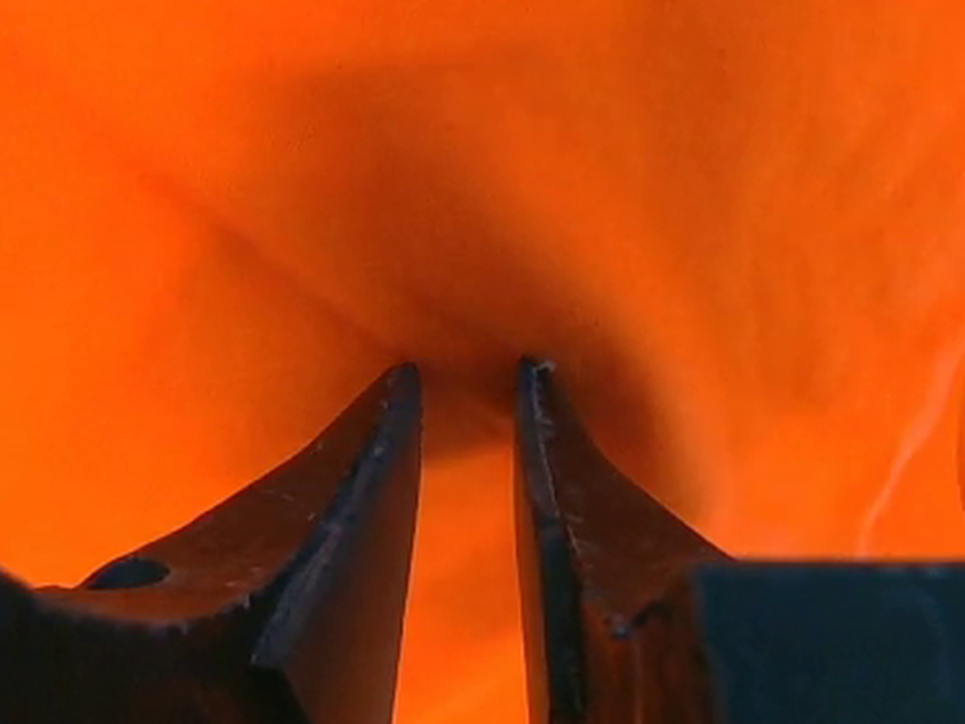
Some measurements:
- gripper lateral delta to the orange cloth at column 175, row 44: 3 cm to the left
